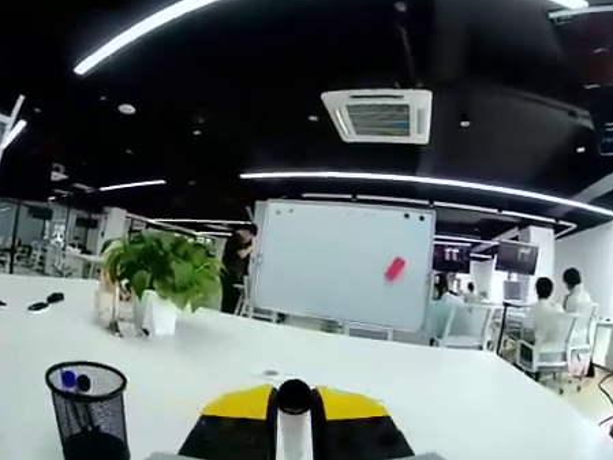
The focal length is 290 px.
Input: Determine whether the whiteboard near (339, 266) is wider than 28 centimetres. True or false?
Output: True.
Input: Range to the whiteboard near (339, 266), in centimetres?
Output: 142.9 centimetres.
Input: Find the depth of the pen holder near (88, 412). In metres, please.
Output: 0.186 metres.
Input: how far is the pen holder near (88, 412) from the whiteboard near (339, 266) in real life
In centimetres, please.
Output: 132.8 centimetres.
